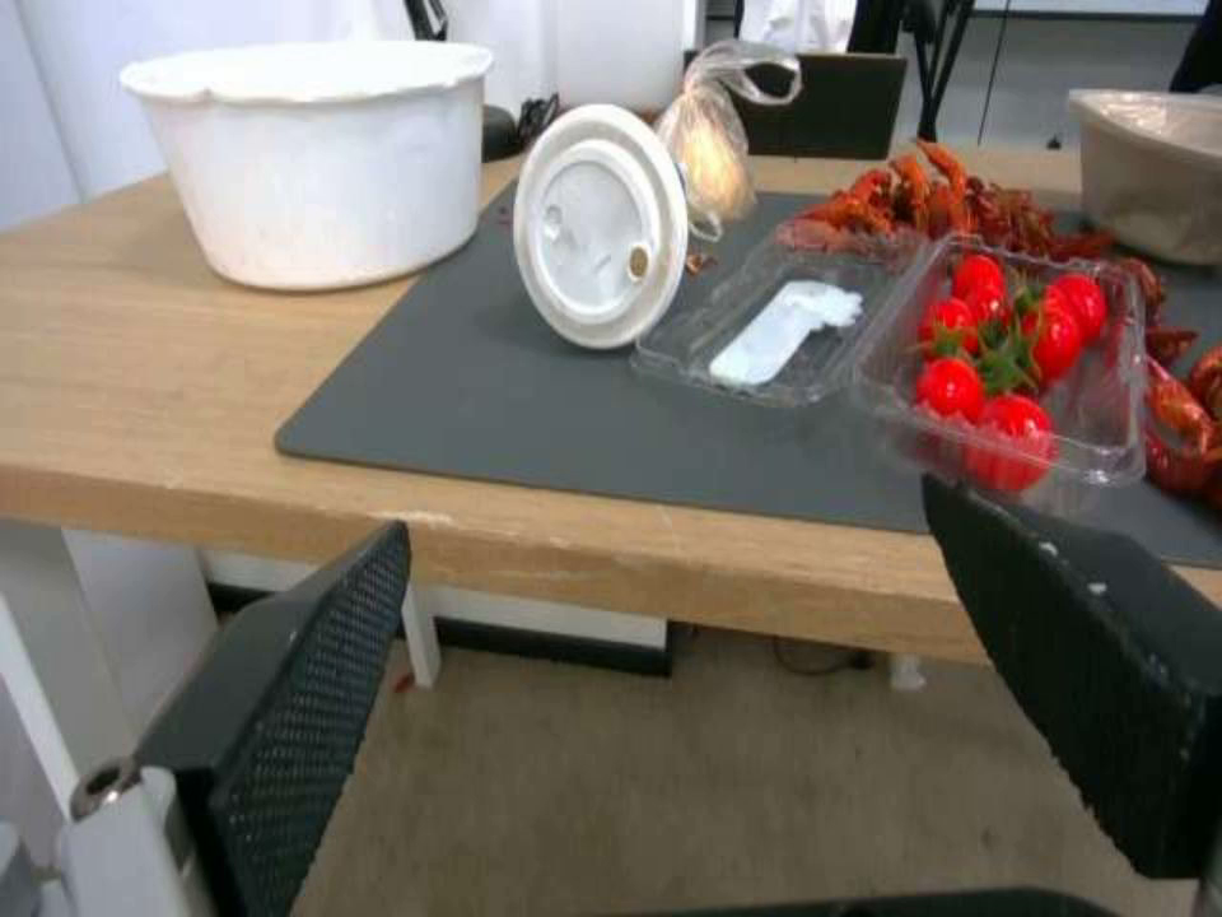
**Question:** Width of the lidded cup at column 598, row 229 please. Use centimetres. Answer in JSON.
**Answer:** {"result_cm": 8.9}

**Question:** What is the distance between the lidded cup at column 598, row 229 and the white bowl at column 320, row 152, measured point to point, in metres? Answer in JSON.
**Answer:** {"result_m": 0.170}

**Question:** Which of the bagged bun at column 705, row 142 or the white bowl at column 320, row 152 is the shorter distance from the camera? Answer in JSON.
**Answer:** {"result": "white bowl"}

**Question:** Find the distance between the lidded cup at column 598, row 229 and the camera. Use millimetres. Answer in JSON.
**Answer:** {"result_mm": 303}

